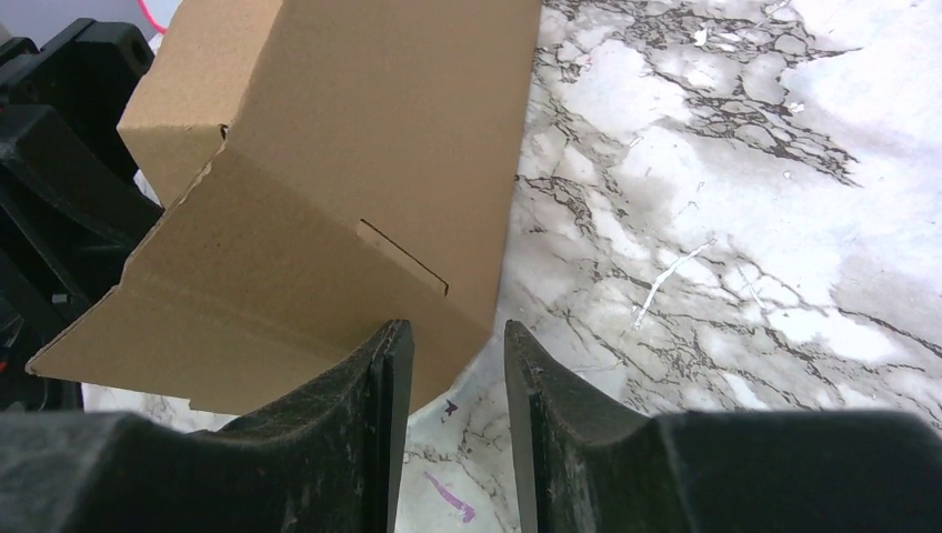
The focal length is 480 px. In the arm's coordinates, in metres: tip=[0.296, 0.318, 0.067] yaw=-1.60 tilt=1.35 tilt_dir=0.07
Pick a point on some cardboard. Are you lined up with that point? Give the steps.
Cardboard: at (328, 233)
Spot straight below the gripper: (515, 370)
Error right in the picture: about -0.011 m
Error up in the picture: about 0.012 m
Picture right, in the arm's axes = (cos(yaw), sin(yaw)) = (cos(-1.60), sin(-1.60)) = (-0.029, -1.000)
Picture up, in the arm's axes = (-sin(yaw), cos(yaw)) = (1.000, -0.029)
Move = error right * picture right + error up * picture up = -0.011 * (-0.029, -1.000) + 0.012 * (1.000, -0.029) = (0.012, 0.011) m
Goal = tip + move = (0.296, 0.318) + (0.012, 0.011) = (0.308, 0.329) m
Distance to move = sqrt(0.012^2 + 0.011^2) = 0.016 m
Lined up (within 0.02 m)? 0.016 < 0.02, so yes
